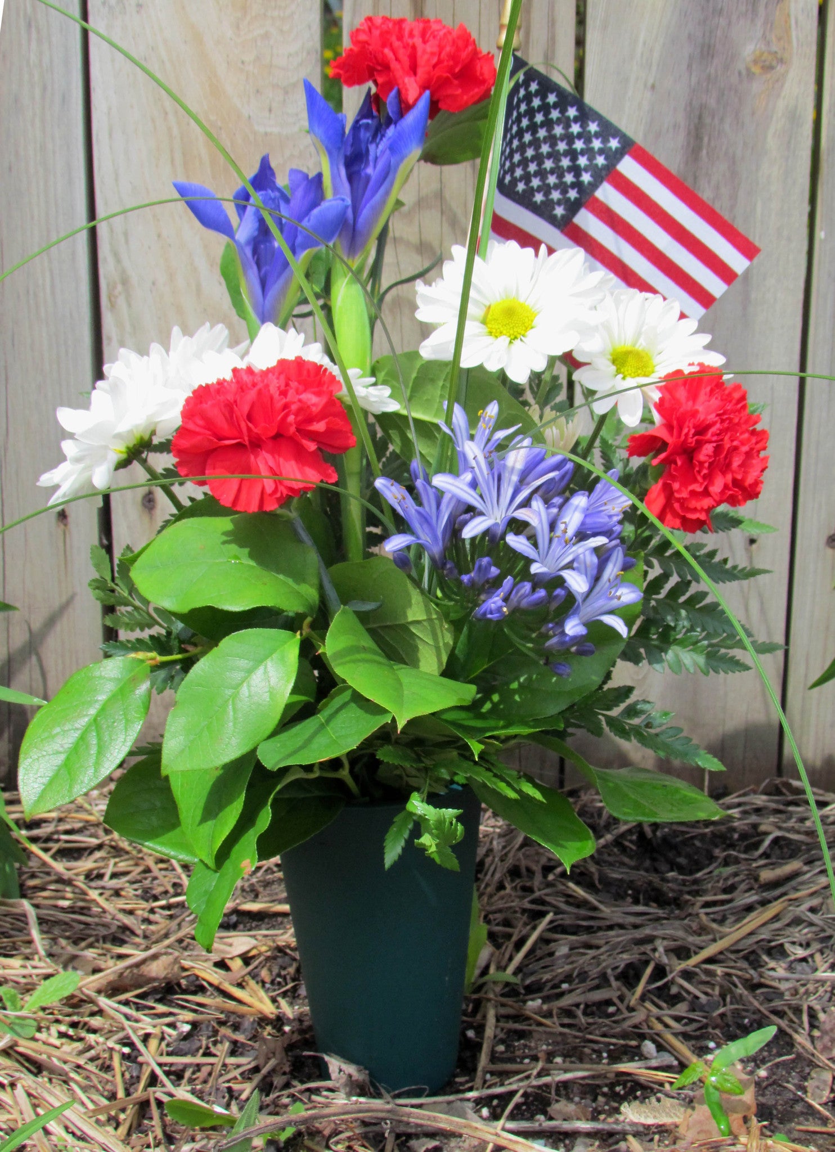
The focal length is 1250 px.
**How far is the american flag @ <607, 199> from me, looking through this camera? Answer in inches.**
About 27.1 in.

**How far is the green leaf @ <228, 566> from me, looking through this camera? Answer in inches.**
About 20.7 in.

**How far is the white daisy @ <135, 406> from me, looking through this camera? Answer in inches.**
About 21.6 in.

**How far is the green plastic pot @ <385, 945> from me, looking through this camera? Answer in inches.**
About 23.3 in.

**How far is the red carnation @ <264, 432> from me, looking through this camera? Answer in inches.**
About 19.4 in.

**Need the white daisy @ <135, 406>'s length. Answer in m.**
About 0.106 m.

